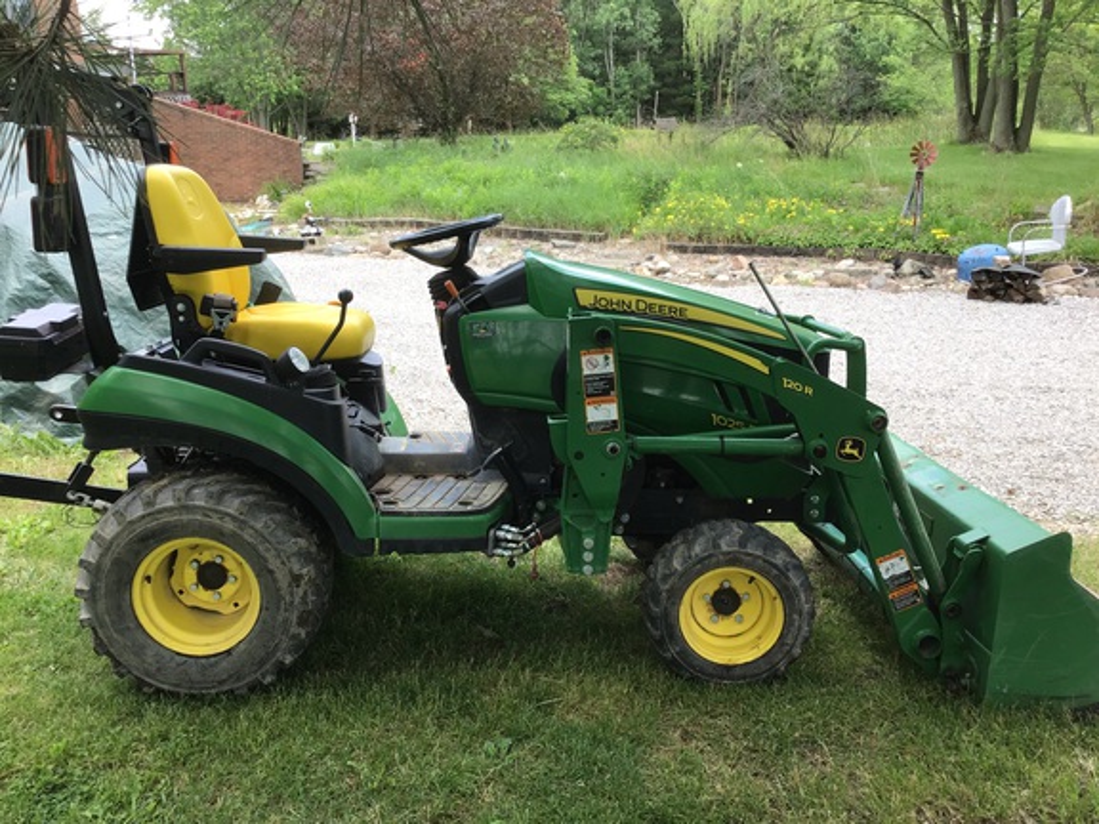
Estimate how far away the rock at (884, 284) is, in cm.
1118.0
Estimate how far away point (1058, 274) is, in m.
11.234
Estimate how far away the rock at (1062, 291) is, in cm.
1071.9
